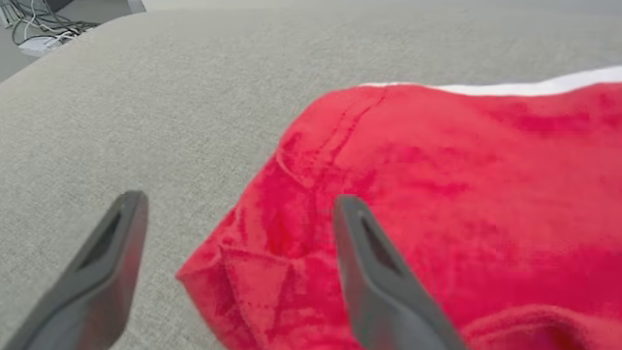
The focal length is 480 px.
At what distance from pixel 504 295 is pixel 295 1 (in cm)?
76.4

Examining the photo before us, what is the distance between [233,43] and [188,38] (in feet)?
0.20

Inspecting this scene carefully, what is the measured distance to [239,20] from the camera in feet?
1.46

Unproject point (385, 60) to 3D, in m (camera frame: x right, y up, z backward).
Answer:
(0.046, 0.073, -0.311)

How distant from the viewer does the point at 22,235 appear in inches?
9.79

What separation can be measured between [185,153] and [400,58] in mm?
148

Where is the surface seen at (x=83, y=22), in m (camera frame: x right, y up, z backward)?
(-0.871, 0.589, -1.723)

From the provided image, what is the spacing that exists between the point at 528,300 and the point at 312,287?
0.05 meters

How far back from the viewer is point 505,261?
0.12 metres

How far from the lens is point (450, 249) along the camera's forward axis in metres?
0.13

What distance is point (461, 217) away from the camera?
13.7 cm

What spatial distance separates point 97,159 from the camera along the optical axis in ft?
0.95

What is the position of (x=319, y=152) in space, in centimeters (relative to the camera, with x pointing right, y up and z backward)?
(0.2, 0.7, -15.2)

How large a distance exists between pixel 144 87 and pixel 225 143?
12.9 centimetres

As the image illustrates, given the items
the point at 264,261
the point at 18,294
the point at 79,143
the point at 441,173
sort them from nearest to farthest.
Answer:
the point at 264,261, the point at 441,173, the point at 18,294, the point at 79,143

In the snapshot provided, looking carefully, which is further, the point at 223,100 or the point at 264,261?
the point at 223,100

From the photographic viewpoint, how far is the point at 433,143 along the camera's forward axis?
6.32 inches

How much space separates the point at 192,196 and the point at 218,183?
1.5 centimetres

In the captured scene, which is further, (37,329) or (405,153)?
(405,153)

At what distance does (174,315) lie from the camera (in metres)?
0.19

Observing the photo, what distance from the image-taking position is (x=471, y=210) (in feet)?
0.45

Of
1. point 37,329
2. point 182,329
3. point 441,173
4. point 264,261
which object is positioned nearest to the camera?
point 37,329

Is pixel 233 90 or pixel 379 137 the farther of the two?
pixel 233 90
